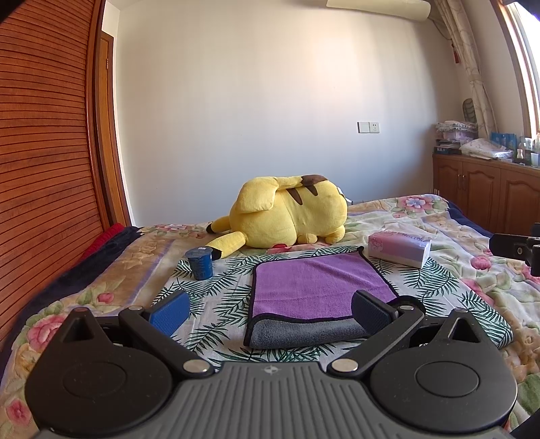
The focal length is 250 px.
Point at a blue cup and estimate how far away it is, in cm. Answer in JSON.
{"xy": [201, 262], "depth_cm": 57.2}
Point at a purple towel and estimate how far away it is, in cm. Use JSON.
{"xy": [317, 285], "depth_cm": 51.3}
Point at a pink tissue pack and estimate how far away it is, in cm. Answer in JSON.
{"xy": [400, 248], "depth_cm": 55.1}
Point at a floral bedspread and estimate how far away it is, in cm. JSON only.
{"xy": [485, 263], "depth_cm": 50.7}
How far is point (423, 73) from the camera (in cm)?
145.8
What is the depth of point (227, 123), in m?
1.637
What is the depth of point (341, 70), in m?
1.502
